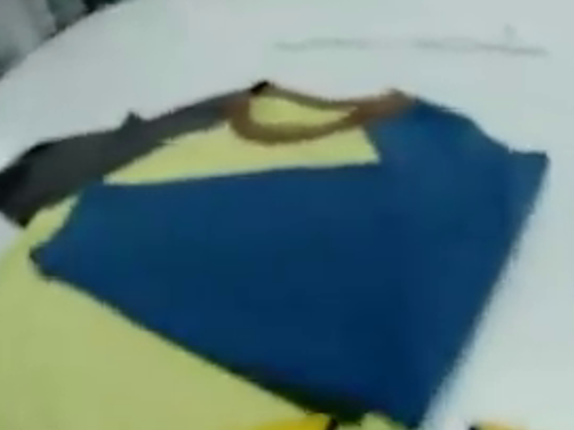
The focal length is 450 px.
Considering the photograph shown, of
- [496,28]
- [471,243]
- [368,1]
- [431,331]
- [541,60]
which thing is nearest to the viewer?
[431,331]

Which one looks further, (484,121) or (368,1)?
(368,1)

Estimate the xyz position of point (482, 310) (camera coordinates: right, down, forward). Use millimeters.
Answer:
(69, 35, 145)

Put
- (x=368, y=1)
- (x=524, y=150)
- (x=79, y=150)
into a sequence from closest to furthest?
1. (x=524, y=150)
2. (x=79, y=150)
3. (x=368, y=1)

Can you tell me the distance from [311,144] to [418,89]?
0.090m

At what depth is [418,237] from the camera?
0.186 meters

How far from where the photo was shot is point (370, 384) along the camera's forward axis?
14.3cm

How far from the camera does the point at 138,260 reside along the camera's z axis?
0.807ft

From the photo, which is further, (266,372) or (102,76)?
(102,76)

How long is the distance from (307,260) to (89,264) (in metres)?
0.149

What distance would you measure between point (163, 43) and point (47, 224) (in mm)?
432

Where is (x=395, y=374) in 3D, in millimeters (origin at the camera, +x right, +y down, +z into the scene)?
(35, 54, 141)

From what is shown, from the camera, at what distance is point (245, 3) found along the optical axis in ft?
2.245

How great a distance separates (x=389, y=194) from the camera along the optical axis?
215mm

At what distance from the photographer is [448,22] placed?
0.379 meters

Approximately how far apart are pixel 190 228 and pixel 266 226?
4.9cm

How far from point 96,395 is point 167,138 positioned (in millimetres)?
221

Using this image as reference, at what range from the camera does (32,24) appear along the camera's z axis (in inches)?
186.29

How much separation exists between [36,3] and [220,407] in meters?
6.303

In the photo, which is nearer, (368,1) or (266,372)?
(266,372)

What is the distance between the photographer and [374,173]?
23.2 cm

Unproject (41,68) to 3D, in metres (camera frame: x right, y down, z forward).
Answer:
(-0.702, -0.389, 1.050)

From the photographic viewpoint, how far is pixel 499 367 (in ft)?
0.445
